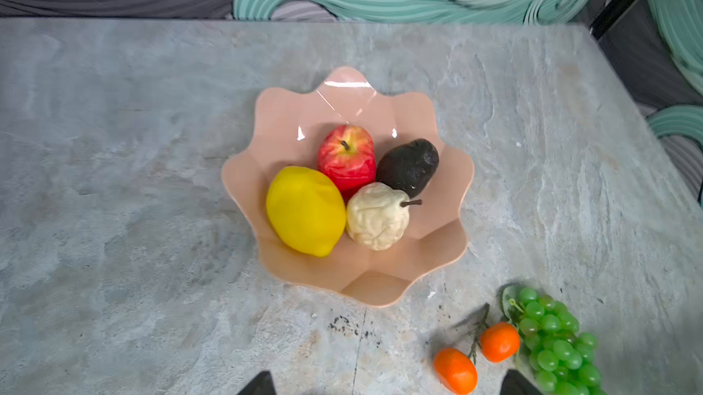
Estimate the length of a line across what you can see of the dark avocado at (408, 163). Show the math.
Real size: about 5.5 cm
Endpoints: (386, 153), (432, 175)
Size in the image = sqrt((432 - 386)^2 + (175 - 153)^2) = 51 px
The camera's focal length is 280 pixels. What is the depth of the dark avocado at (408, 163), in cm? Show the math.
Distance from the camera = focal length * real size / size in the image = 280 * 5.5 / 51 = 30.2 cm
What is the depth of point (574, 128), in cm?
47.8
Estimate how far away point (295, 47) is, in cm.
40.4
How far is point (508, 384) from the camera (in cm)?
8.9
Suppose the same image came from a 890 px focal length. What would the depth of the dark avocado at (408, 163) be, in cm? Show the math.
Distance from the camera = focal length * real size / size in the image = 890 * 5.5 / 51 = 96.0 cm
